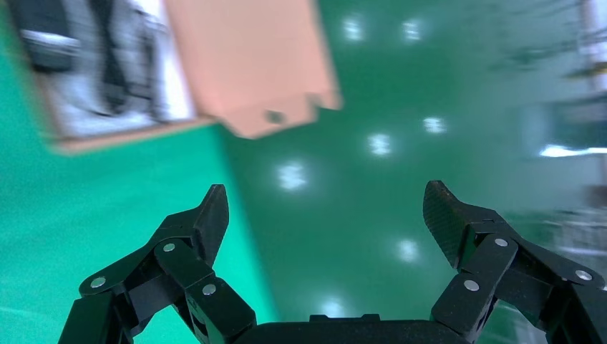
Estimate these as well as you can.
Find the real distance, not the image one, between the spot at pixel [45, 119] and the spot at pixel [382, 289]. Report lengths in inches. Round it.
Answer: About 25 in
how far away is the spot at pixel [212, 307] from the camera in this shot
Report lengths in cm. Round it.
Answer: About 8 cm
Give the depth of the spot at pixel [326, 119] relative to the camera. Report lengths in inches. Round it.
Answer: About 25 in
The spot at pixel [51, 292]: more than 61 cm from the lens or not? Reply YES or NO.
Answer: NO
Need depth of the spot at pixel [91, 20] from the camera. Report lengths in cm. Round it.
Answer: About 37 cm
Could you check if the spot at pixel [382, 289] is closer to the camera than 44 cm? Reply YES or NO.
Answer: NO
